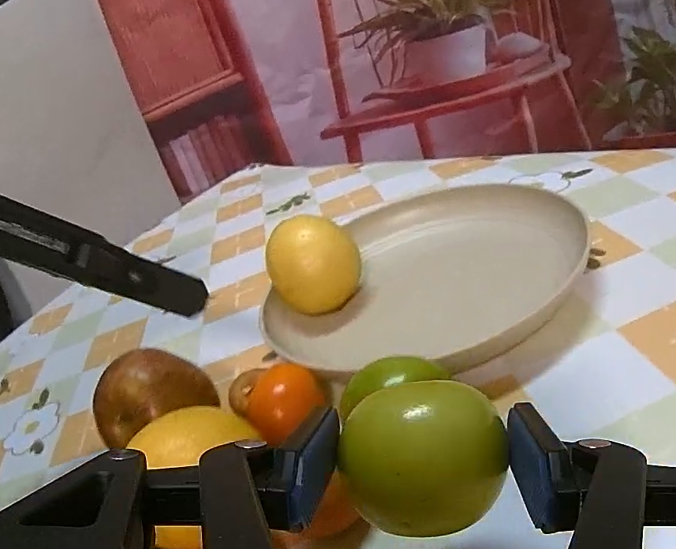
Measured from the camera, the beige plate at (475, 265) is 34.7 centimeters away.
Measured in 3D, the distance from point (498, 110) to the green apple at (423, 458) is 95.8 centimeters.
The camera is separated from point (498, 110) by 98.3 centimeters.
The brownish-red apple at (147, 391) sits 26.1 centimeters from the camera.
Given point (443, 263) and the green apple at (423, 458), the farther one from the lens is point (443, 263).
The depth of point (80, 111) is 122.1 centimeters.
